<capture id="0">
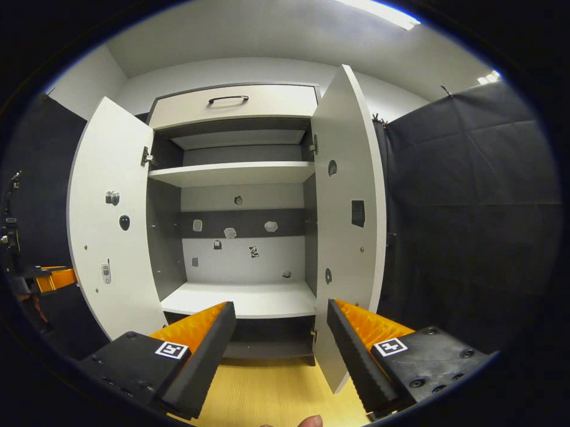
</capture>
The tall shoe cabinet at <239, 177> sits five hundred twenty-two millimetres from the camera.
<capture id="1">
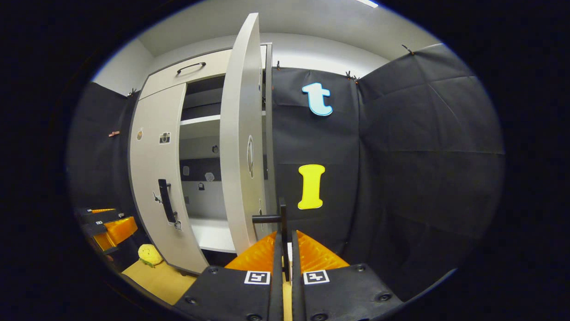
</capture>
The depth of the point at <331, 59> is seven hundred twenty-five millimetres.
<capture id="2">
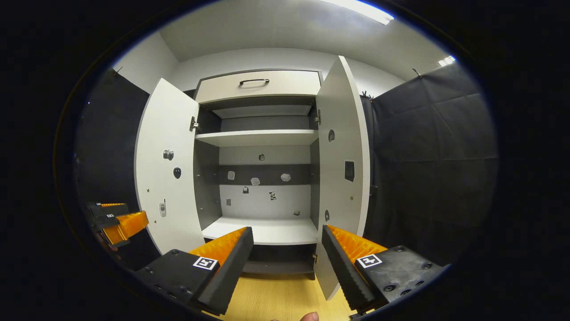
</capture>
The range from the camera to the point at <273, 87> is four hundred millimetres.
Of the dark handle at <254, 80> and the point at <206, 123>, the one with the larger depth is the point at <206, 123>.
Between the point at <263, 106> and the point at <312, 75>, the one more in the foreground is the point at <312, 75>.
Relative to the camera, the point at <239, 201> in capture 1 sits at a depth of one hundred thirty-eight millimetres.
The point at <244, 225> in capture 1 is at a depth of one hundred thirty-nine millimetres.
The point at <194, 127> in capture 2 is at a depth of three hundred ninety-one millimetres.
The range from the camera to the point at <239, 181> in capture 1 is one hundred forty millimetres.
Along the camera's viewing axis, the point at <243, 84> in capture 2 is three hundred eighty-nine millimetres out.
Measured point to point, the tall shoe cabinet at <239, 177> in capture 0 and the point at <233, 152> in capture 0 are one hundred seventy-six millimetres apart.
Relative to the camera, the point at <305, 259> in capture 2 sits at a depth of four hundred ninety millimetres.
